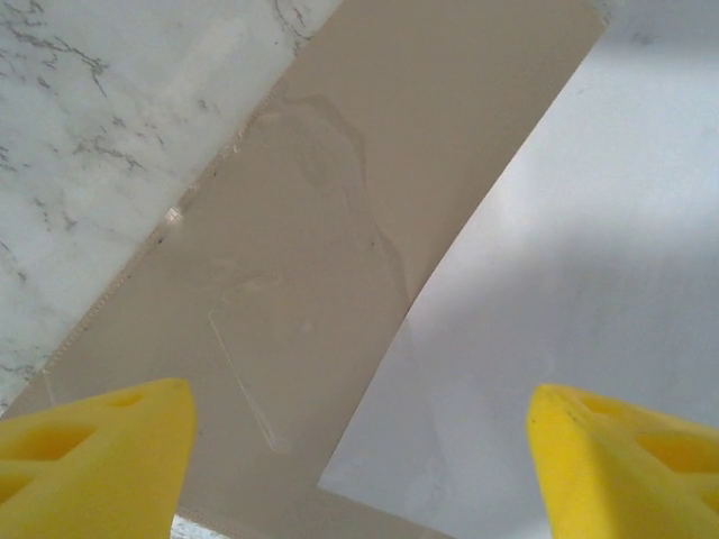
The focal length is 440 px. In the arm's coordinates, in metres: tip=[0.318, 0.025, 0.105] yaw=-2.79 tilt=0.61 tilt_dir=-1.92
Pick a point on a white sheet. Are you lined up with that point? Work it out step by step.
White sheet: pixel (578, 280)
Where the gripper would land if lowered vertically: (270, 325)
Gap right in the picture ≈ 0.170 m
Gap up in the picture ≈ 0.014 m
Picture right, in the arm's axes = (cos(yaw), sin(yaw)) = (cos(-2.79), sin(-2.79)) = (-0.939, -0.344)
Picture up, in the arm's axes = (-sin(yaw), cos(yaw)) = (0.344, -0.939)
Move = gap right × picture right + gap up × picture up = 0.170 × (-0.939, -0.344) + 0.014 × (0.344, -0.939) = (-0.155, -0.072) m
New position = tip + move = (0.318, 0.025) + (-0.155, -0.072) = (0.163, -0.047) m
Distance to move = √((-0.155)² + (-0.072)²) = 0.171 m
Lined up (within 0.02 m)? 0.171 ≥ 0.02, so no
